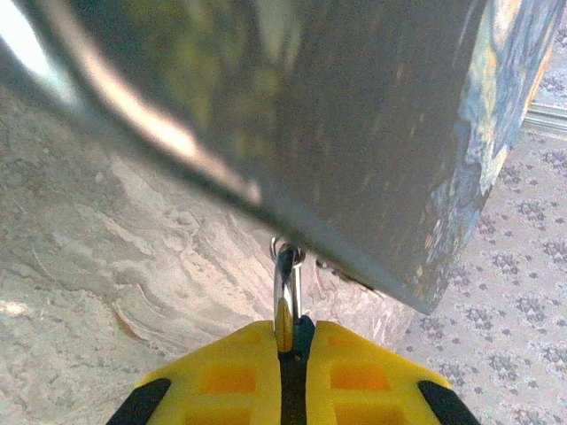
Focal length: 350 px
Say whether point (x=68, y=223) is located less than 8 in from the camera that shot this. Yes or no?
yes
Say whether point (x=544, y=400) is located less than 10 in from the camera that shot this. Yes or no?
no
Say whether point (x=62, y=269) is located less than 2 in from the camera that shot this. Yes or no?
no
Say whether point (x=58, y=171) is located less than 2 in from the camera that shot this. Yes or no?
no
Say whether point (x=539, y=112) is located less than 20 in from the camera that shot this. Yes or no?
no
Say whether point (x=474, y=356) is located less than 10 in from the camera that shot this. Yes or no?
no
